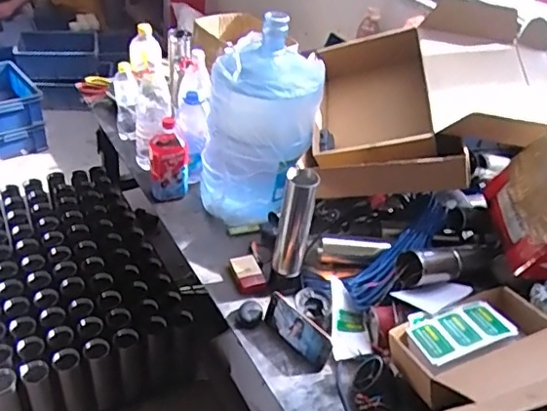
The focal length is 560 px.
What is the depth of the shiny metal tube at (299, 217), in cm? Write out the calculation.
Opposite edges: (306, 167), (283, 279)
Physical size ~ 23.6 cm
Size in pixels = sqrt((306 - 283)**2 + (279 - 167)**2) = 114 px
Distance = focal length * physical size / size in pixels = 560 * 23.6 / 114 = 115.9 cm
